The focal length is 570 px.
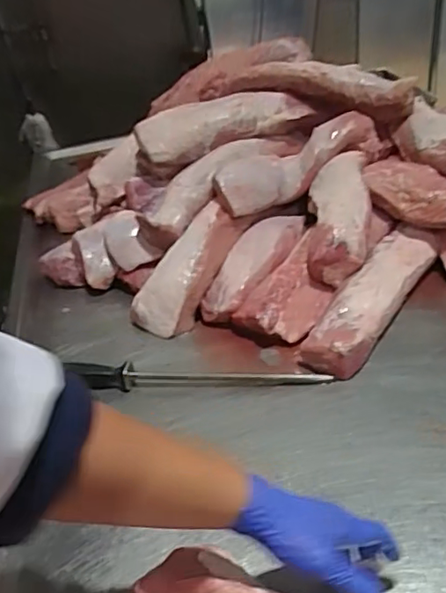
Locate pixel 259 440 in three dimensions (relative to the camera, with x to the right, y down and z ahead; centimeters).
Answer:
(4.6, 18.2, 70.7)

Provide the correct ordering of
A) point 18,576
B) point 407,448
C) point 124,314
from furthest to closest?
point 124,314, point 407,448, point 18,576

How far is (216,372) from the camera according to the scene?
0.836 meters

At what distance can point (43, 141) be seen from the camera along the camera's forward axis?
2343 mm

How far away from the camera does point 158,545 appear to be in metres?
0.604

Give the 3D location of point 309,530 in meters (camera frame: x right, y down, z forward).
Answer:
(0.070, 0.189, 0.447)

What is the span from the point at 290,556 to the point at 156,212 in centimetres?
73.5

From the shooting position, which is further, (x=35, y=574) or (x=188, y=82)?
(x=188, y=82)

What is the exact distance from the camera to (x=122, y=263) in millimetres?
1082

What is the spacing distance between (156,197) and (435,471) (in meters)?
0.710

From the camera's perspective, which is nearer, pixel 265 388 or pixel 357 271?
pixel 265 388

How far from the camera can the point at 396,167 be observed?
42.12 inches

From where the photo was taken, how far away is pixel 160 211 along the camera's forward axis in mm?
1050

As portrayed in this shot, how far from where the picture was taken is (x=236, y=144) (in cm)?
110.2

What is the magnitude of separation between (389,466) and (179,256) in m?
0.507

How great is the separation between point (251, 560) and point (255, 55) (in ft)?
3.359

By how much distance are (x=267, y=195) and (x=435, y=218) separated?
30.3cm

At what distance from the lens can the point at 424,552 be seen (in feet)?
1.801

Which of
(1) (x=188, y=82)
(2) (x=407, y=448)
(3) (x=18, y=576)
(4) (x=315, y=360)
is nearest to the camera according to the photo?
(3) (x=18, y=576)

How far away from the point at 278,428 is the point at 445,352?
296 mm

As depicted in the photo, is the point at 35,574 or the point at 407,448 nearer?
the point at 35,574

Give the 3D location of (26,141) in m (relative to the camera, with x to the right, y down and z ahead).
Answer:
(-0.772, -0.613, 2.333)

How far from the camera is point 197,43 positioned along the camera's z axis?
97.81 inches
